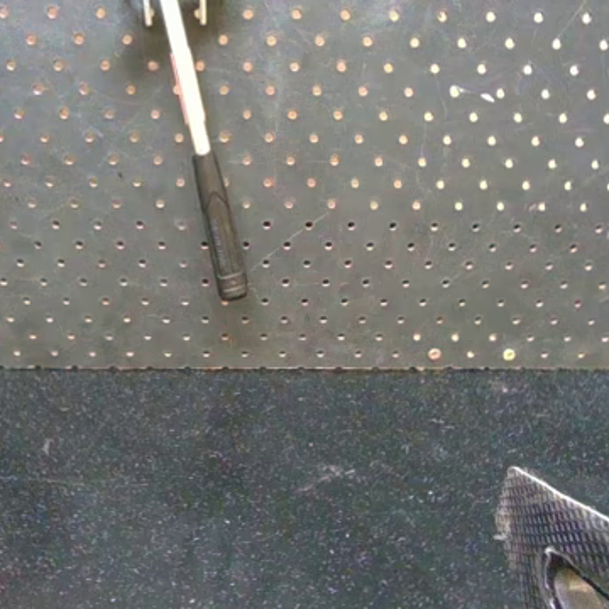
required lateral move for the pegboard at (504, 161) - right
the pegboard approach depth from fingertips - 25.6 centimeters
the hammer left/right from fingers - left by 1.6 centimeters
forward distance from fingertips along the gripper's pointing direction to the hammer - 23.6 centimeters
